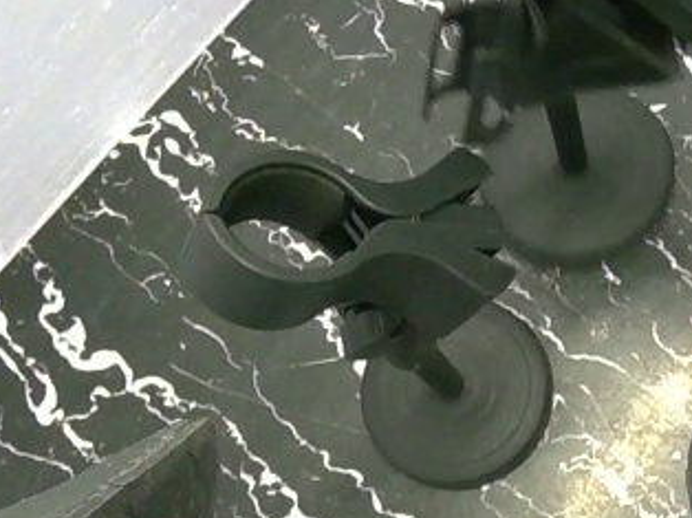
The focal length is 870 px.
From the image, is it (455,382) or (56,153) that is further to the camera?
(56,153)

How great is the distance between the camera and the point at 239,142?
592 millimetres

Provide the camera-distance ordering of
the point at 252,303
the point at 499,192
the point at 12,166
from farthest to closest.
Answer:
1. the point at 12,166
2. the point at 499,192
3. the point at 252,303

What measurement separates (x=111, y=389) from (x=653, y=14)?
0.401 m

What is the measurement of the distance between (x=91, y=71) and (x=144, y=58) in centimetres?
3.8

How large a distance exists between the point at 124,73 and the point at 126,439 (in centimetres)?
23.7

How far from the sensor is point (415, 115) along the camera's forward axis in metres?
0.559

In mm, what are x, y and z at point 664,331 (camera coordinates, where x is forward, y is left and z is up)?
(463, -178, -40)

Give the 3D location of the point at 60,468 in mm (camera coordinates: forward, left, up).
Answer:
(551, 176, -131)

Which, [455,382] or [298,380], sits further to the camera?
[298,380]

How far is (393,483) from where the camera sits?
1.583 feet

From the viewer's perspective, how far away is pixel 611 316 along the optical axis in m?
0.476

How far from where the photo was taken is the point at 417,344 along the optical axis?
12.83 inches

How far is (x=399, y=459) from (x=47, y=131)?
1.013 ft

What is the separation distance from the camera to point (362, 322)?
11.95 inches

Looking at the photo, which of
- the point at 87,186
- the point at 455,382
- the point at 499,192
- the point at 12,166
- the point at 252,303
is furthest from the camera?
the point at 87,186

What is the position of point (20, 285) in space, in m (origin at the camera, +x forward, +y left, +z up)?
(0.607, 0.214, -0.019)

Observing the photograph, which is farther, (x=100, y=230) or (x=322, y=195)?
(x=100, y=230)

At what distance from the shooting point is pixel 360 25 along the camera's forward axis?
23.43 inches

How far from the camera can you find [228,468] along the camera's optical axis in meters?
0.516

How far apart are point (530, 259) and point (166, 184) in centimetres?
25.0

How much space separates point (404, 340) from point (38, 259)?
367 millimetres

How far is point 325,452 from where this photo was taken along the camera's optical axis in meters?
0.501
